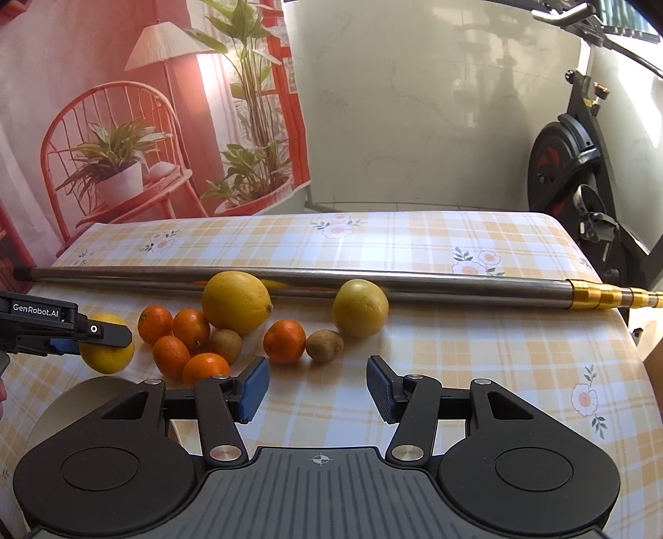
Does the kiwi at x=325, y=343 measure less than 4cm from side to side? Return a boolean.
true

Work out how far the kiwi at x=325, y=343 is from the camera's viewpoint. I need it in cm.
23.2cm, roughly.

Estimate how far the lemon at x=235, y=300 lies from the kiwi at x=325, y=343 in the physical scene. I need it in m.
Straight line: 0.082m.

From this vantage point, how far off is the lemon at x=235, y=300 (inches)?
It's roughly 9.9in from the lens.

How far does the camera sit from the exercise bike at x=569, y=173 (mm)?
Estimated at 656mm.

